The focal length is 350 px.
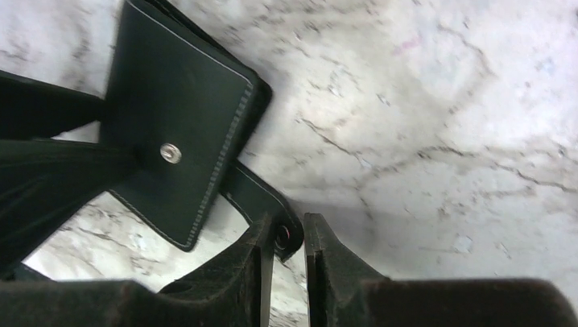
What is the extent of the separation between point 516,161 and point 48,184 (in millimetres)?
178

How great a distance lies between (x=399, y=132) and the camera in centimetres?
12.8

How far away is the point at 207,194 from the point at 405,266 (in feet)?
0.304

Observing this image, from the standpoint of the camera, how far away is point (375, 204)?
14.2 cm

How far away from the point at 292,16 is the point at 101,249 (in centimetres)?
21.5

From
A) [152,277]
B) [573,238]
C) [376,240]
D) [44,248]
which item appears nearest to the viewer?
[573,238]

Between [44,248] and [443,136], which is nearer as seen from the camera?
[443,136]

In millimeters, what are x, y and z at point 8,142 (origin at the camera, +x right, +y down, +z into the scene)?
(-102, -8, 131)

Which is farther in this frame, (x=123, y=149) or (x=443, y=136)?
(x=123, y=149)

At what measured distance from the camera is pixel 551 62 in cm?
10.0

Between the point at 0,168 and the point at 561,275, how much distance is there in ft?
0.667

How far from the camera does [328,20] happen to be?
0.417ft

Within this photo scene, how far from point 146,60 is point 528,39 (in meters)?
0.140

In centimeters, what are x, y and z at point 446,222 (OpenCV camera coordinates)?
(6.1, 2.3, 13.1)

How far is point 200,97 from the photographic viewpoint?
5.65 inches

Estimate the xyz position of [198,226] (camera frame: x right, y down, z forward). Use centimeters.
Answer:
(-4.4, 3.1, 17.0)

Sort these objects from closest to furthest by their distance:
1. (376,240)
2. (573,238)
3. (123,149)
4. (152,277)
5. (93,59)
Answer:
(573,238)
(376,240)
(123,149)
(93,59)
(152,277)

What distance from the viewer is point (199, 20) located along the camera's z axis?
0.152 meters

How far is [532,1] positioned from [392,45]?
0.136ft

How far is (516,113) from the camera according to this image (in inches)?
4.27

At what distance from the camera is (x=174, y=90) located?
0.149 m

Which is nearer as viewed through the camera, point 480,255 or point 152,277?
point 480,255

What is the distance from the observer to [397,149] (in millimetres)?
131
